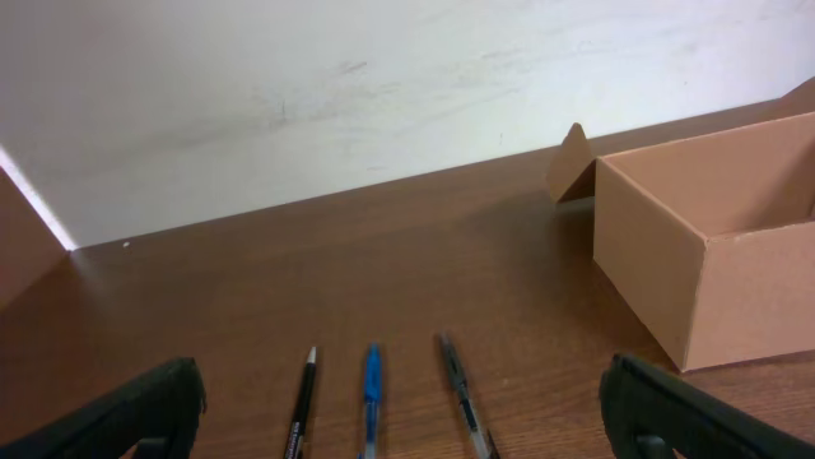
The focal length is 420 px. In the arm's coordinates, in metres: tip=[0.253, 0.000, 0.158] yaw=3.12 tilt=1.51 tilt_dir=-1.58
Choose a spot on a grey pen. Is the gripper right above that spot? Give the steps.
Grey pen: pixel (460, 392)
Spot straight below the gripper: below the picture
Gap right in the picture ≈ 0.002 m
Gap up in the picture ≈ 0.123 m
Picture right, in the arm's axes = (cos(yaw), sin(yaw)) = (cos(3.12), sin(3.12)) = (-1.000, 0.022)
Picture up, in the arm's axes = (-sin(yaw), cos(yaw)) = (-0.022, -1.000)
Move = gap right · picture right + gap up · picture up = 0.002 · (-1.000, 0.022) + 0.123 · (-0.022, -1.000) = (-0.005, -0.123) m
Goal = tip + move = (0.253, 0.000) + (-0.005, -0.123) = (0.248, -0.123) m
Distance to move = √((-0.005)² + (-0.123)²) = 0.123 m
Lined up (within 0.02 m)? 0.123 ≥ 0.02, so no
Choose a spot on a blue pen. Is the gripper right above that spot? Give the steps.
Blue pen: pixel (371, 392)
Spot straight below the gripper: below the picture
Gap right in the picture ≈ -0.059 m
Gap up in the picture ≈ 0.129 m
Picture right, in the arm's axes = (cos(yaw), sin(yaw)) = (cos(3.12), sin(3.12)) = (-1.000, 0.022)
Picture up, in the arm's axes = (-sin(yaw), cos(yaw)) = (-0.022, -1.000)
Move = gap right · picture right + gap up · picture up = -0.059 · (-1.000, 0.022) + 0.129 · (-0.022, -1.000) = (0.056, -0.130) m
Goal = tip + move = (0.253, 0.000) + (0.056, -0.130) = (0.309, -0.130) m
Distance to move = √(0.056² + (-0.130)²) = 0.142 m
Lined up (within 0.02 m)? 0.142 ≥ 0.02, so no
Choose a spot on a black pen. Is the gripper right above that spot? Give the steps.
Black pen: pixel (302, 407)
Spot straight below the gripper: below the picture
Gap right in the picture ≈ -0.111 m
Gap up in the picture ≈ 0.127 m
Picture right, in the arm's axes = (cos(yaw), sin(yaw)) = (cos(3.12), sin(3.12)) = (-1.000, 0.022)
Picture up, in the arm's axes = (-sin(yaw), cos(yaw)) = (-0.022, -1.000)
Move = gap right · picture right + gap up · picture up = -0.111 · (-1.000, 0.022) + 0.127 · (-0.022, -1.000) = (0.108, -0.129) m
Goal = tip + move = (0.253, 0.000) + (0.108, -0.129) = (0.361, -0.129) m
Distance to move = √(0.108² + (-0.129)²) = 0.168 m
Lined up (within 0.02 m)? 0.168 ≥ 0.02, so no
